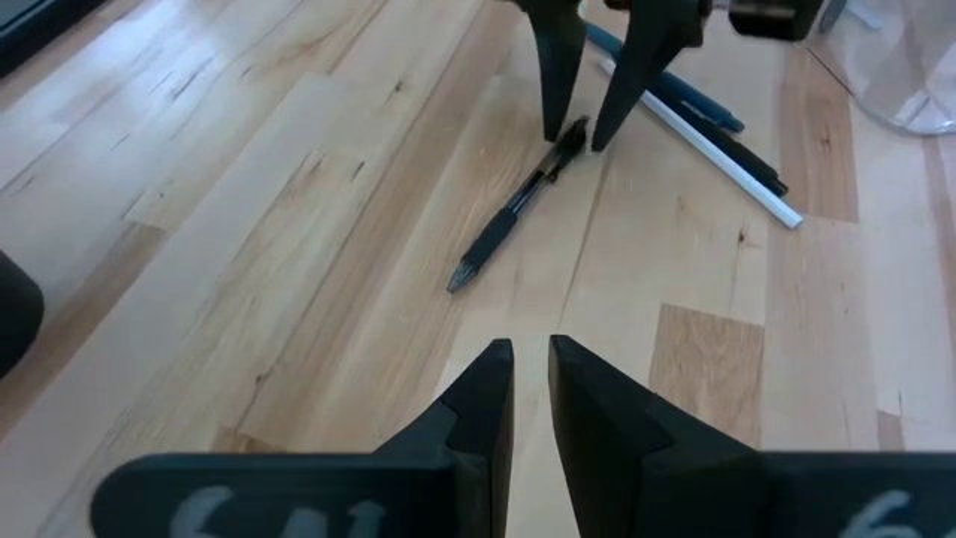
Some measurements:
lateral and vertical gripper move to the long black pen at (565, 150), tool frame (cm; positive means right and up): [4, 3]
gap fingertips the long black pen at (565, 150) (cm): 20
